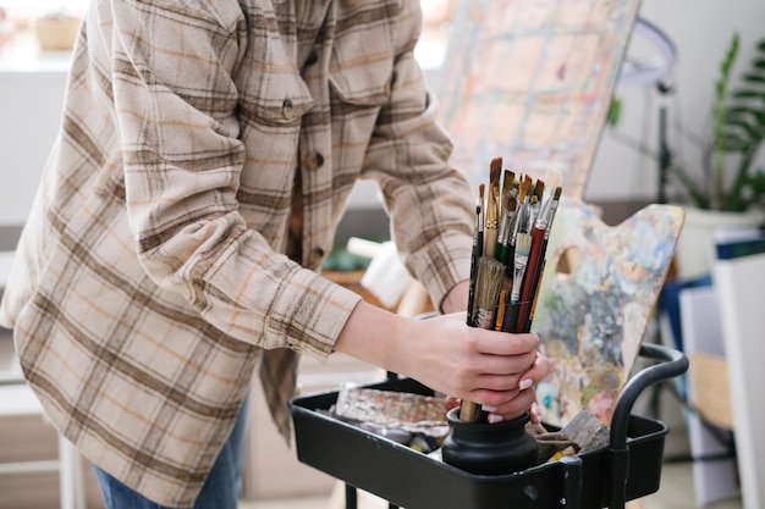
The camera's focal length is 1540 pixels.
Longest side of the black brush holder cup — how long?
~0.10 meters
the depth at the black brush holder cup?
~1.56 meters
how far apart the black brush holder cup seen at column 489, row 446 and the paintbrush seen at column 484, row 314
~0.14 meters
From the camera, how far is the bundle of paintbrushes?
~1.51 meters
